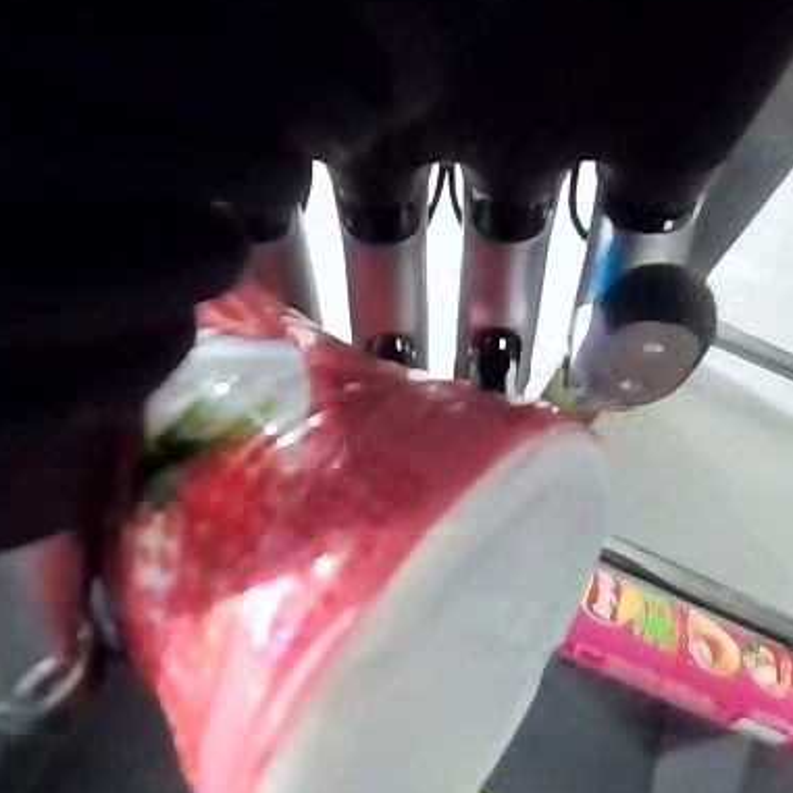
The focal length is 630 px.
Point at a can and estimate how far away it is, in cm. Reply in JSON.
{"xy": [717, 689], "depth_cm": 39.5}
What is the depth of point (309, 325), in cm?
9.1
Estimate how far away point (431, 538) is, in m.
0.063
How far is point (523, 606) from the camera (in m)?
0.087
